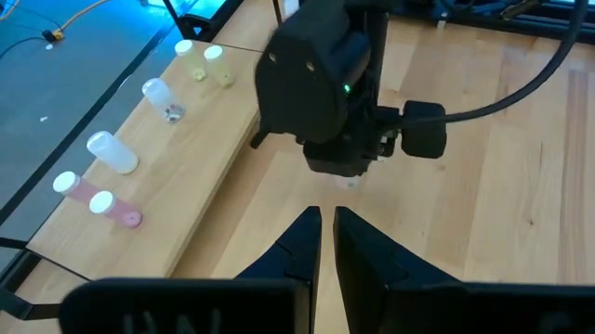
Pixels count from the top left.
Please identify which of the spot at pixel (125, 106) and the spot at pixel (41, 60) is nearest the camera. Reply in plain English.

Of the spot at pixel (125, 106) and the spot at pixel (41, 60), the camera is closer to the spot at pixel (125, 106).

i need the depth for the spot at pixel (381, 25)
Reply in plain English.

Looking through the camera, the spot at pixel (381, 25) is about 21.6 cm away.

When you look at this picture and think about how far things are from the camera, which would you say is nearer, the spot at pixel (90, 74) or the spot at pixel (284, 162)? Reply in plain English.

The nearer to the camera, of the spot at pixel (90, 74) and the spot at pixel (284, 162), is the spot at pixel (284, 162).

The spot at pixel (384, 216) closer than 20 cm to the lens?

No.

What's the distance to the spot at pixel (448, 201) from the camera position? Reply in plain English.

In this image, the depth of the spot at pixel (448, 201) is roughly 39.4 cm.

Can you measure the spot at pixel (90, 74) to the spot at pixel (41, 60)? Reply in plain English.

The distance from the spot at pixel (90, 74) to the spot at pixel (41, 60) is 48.4 cm.

